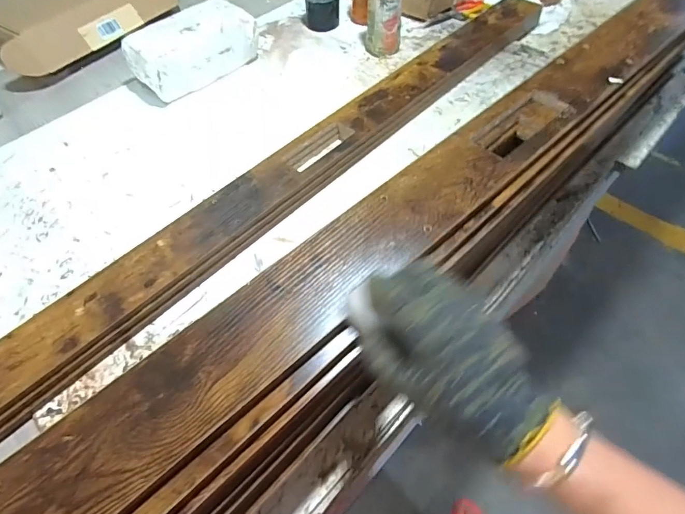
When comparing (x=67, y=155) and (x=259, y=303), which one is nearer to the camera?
(x=259, y=303)

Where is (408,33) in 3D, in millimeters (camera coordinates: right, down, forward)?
(151, -519, 966)

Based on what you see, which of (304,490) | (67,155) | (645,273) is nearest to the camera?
(304,490)

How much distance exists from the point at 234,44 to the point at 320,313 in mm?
708

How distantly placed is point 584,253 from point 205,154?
153.4 cm

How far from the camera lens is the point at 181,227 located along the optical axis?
573 mm

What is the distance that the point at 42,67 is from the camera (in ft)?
2.696

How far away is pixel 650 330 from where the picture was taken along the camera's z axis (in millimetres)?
1461

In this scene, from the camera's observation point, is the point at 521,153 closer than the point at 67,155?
Yes

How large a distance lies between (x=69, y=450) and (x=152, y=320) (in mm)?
256

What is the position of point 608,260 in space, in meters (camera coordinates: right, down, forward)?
(1.006, 0.012, 1.624)

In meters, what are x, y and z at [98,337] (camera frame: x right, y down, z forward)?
(-0.295, 0.097, 0.481)

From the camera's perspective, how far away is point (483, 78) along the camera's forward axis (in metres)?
0.836

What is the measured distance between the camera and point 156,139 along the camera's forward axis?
75.9 centimetres

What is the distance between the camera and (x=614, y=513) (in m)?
0.249

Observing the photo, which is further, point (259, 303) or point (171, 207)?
point (171, 207)

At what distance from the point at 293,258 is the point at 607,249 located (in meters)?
1.641

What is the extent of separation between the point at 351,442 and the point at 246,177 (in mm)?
408

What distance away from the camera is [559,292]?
1560 mm

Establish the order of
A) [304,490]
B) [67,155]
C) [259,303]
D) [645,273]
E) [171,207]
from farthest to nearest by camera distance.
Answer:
[645,273] → [67,155] → [171,207] → [304,490] → [259,303]

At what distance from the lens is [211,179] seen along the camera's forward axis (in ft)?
2.304

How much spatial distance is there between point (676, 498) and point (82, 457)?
381mm

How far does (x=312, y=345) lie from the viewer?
0.329 m
